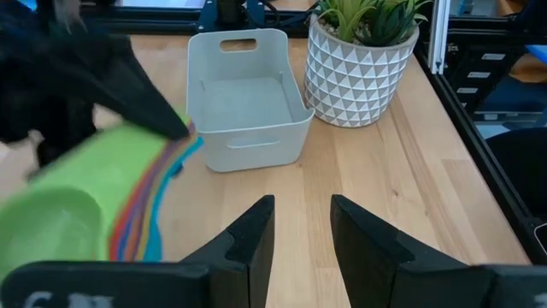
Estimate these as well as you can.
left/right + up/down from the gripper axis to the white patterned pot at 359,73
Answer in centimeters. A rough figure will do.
right by 9 centimeters; up by 4 centimeters
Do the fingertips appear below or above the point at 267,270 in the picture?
above
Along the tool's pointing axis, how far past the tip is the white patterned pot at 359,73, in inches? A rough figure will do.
9 inches
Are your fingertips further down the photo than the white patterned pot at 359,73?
yes
